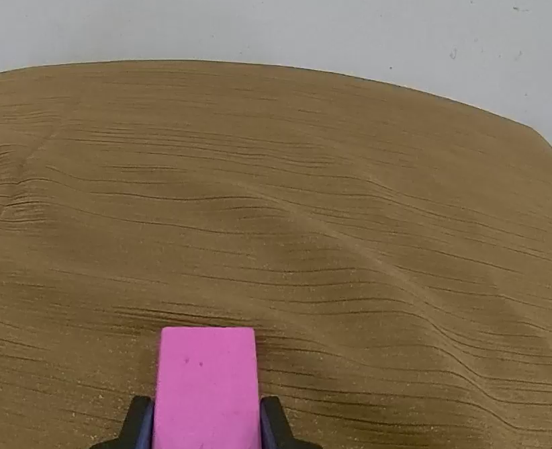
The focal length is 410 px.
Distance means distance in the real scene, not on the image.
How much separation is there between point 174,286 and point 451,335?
10.2 centimetres

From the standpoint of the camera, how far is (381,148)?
0.244 metres

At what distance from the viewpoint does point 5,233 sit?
150 mm

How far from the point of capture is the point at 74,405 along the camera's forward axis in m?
0.099

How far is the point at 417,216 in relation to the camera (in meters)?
0.193

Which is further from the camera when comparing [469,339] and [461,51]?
[461,51]

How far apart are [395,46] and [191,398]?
1.142 ft

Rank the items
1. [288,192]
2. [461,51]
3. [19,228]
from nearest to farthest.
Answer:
[19,228], [288,192], [461,51]

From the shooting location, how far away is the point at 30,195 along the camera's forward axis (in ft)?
0.565

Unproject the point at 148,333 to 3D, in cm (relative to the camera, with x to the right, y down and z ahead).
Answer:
(-4.1, 3.5, 12.3)

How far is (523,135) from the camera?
1.099 feet

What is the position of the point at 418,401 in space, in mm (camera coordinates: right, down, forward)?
(46, 52, 114)

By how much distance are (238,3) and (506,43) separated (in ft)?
0.828

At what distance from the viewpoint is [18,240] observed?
0.485 ft

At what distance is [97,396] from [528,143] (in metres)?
0.381

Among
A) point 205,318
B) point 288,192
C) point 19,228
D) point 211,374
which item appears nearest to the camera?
point 211,374

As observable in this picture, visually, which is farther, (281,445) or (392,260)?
(392,260)

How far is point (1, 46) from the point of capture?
1.066 feet

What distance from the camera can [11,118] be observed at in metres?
0.242

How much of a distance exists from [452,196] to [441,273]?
6.8cm

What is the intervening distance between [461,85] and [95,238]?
1.180 ft

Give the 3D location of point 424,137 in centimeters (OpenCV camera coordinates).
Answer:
(10.4, -6.3, 27.0)

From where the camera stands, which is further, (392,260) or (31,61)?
(31,61)
